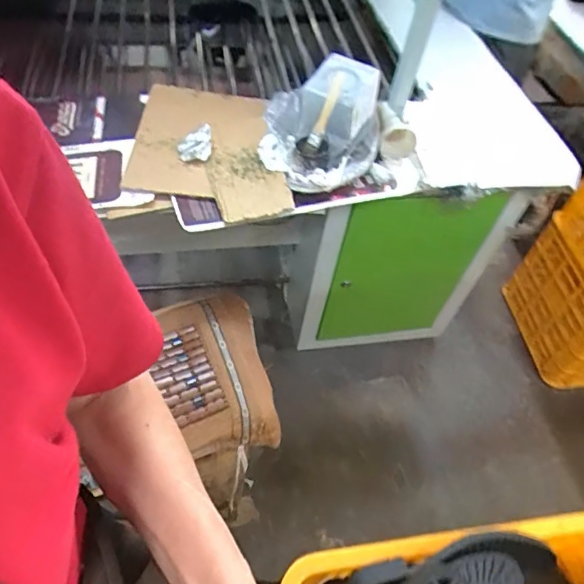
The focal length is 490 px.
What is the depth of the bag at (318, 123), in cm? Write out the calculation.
Opposite edges: (329, 54), (329, 192)
Actual span: about 26.6 cm
Span in the image = 192 - 54 = 138 px
Distance from the camera = focal length * actual span / span in the image = 490 * 26.6 / 138 = 94.4 cm
